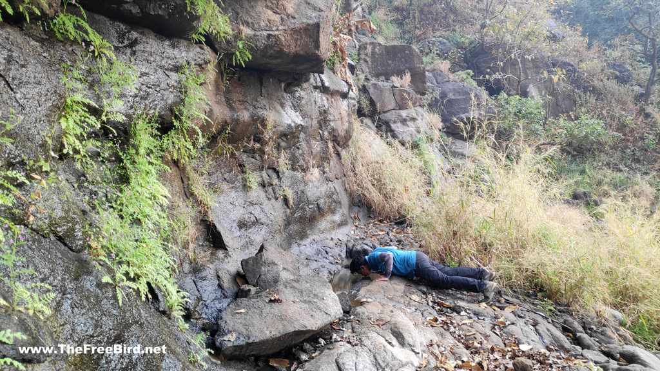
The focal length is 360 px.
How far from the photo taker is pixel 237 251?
471 cm

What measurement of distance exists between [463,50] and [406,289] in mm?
14316

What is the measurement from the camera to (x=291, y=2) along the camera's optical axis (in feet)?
16.9

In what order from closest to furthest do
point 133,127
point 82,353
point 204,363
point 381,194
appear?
1. point 82,353
2. point 204,363
3. point 133,127
4. point 381,194

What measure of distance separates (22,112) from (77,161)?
0.53 m

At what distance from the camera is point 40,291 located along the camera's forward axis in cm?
203

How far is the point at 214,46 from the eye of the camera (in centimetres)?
461

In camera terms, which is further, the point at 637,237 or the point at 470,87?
the point at 470,87

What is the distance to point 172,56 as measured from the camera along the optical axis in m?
3.97

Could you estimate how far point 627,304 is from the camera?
4648mm

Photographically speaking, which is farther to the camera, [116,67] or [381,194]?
[381,194]

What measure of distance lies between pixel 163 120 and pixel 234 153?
147 centimetres

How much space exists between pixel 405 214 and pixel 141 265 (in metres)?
5.68

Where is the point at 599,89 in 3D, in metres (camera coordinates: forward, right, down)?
(16.39, 12.38, -4.42)

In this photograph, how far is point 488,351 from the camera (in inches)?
144

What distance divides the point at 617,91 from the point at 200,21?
19165 millimetres

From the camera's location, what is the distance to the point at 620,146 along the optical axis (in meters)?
14.4

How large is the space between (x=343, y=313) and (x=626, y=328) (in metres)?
3.54

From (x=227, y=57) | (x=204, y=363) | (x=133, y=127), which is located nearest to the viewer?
(x=204, y=363)

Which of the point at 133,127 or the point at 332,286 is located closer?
the point at 133,127

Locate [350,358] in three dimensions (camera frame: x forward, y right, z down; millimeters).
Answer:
(3105, 177, 1505)

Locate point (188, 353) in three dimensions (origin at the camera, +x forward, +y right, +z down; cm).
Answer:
(286, -113, 135)

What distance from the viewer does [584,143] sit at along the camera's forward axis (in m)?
13.9
